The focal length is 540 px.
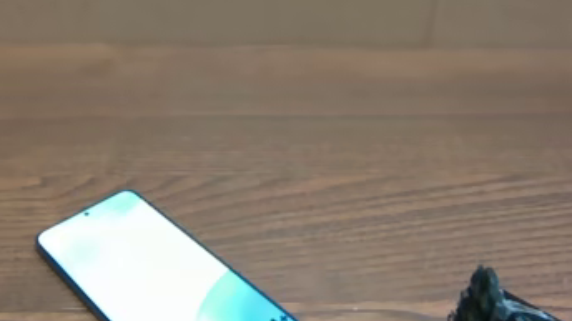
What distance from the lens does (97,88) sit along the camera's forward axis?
0.49 meters

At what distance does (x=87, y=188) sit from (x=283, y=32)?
320 mm

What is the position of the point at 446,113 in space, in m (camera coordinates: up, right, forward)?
(0.043, 0.143, 0.513)

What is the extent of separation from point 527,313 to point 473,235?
1.004ft

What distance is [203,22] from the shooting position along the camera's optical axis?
1.915 feet

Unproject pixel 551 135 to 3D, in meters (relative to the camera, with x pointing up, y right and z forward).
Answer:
(0.023, 0.226, 0.501)

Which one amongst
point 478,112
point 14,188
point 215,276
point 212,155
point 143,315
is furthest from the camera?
point 478,112

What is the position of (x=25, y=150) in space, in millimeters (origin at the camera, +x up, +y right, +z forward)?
(7, -202, 397)

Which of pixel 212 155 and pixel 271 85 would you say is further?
pixel 271 85

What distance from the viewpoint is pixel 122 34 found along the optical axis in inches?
22.53

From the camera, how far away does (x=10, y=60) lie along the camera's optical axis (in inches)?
20.29

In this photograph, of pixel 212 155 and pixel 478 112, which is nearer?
pixel 212 155

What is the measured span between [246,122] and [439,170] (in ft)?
0.52

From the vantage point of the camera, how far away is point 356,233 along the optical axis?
0.37 metres

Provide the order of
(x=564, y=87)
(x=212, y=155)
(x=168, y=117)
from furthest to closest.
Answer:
(x=564, y=87)
(x=168, y=117)
(x=212, y=155)

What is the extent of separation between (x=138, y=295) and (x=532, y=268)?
0.24 metres

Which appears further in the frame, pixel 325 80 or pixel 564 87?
pixel 564 87

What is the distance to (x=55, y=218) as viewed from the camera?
34.3 cm

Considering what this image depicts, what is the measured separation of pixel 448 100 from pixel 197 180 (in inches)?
10.59

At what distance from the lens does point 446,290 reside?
1.111 ft

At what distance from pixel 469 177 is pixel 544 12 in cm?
32.9

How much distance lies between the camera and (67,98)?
0.47 meters

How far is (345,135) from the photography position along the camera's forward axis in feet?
1.52
